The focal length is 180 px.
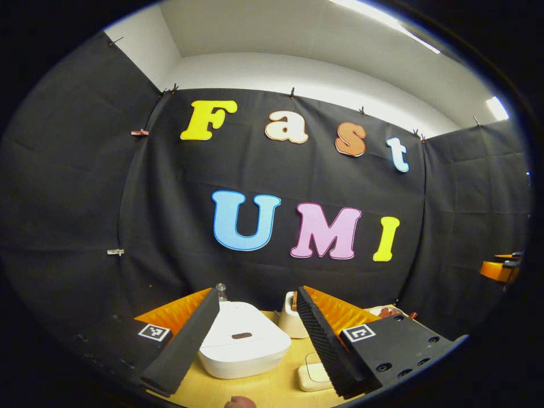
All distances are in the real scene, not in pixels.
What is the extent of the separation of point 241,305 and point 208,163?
0.741 metres

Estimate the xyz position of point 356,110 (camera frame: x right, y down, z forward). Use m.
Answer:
(0.622, -0.759, 1.035)

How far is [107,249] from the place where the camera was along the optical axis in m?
0.587

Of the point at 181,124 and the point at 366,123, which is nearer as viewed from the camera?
the point at 181,124

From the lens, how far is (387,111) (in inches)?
43.04

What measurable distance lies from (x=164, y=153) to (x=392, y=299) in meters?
1.754

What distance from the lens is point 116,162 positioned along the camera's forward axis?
648 millimetres

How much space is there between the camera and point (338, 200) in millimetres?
891

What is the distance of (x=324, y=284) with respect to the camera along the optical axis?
2.682 ft

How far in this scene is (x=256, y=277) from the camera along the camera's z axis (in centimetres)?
79.7

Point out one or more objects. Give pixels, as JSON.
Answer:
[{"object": "bench", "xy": [261, 391]}, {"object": "closed rice cooker", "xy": [243, 345]}]

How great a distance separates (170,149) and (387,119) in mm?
1546

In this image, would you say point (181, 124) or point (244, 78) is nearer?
point (181, 124)

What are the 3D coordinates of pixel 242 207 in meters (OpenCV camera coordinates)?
(-0.136, 0.016, 0.841)

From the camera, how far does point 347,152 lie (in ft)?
3.073

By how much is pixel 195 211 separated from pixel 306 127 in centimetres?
79.9

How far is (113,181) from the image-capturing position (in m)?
0.641

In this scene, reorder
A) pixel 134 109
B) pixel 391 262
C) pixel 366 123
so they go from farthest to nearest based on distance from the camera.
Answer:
pixel 366 123 → pixel 391 262 → pixel 134 109
